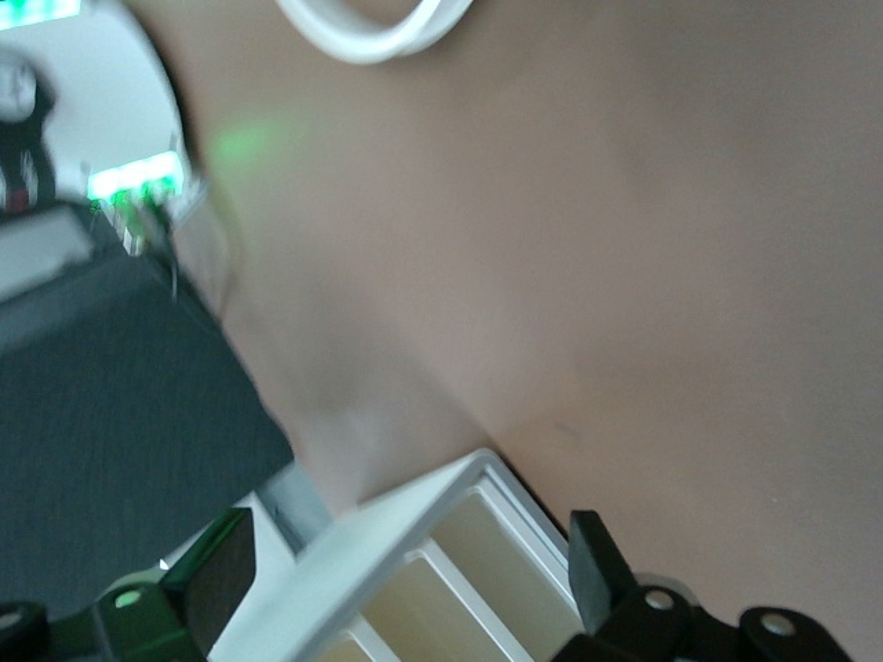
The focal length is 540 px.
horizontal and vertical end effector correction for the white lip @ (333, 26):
Left by 2.0 in and up by 8.5 in.
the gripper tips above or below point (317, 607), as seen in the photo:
Above.
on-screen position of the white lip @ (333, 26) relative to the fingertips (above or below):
Above.
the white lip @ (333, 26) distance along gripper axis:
5.4 in.
